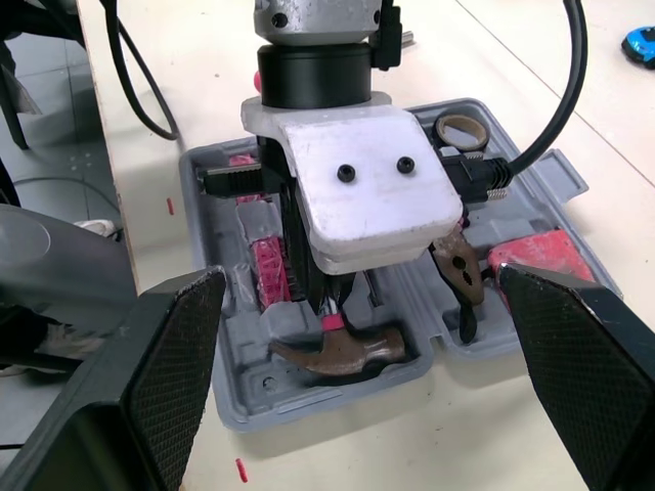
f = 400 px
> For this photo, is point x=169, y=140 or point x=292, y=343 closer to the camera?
Point x=292, y=343
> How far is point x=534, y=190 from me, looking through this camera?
28.5 cm
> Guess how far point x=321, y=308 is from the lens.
22.2 cm
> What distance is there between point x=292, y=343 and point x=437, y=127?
20.4 cm
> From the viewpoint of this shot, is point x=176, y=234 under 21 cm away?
No
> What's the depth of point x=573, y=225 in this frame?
26.6 cm
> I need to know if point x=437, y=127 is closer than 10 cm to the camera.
No
